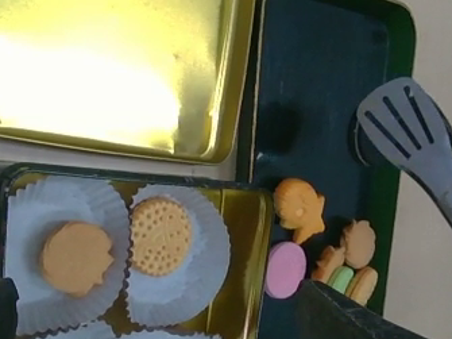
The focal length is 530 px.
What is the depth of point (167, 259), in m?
0.331
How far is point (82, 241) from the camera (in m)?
0.288
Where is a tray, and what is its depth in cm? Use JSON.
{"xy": [329, 41], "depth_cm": 40.6}
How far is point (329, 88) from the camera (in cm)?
41.4
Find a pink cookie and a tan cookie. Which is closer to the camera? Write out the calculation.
Pink cookie: pixel (288, 264), depth ≈ 40.7 cm
Tan cookie: pixel (159, 218), depth ≈ 32.2 cm
Comparison: 32.2 < 40.7
Answer: tan cookie
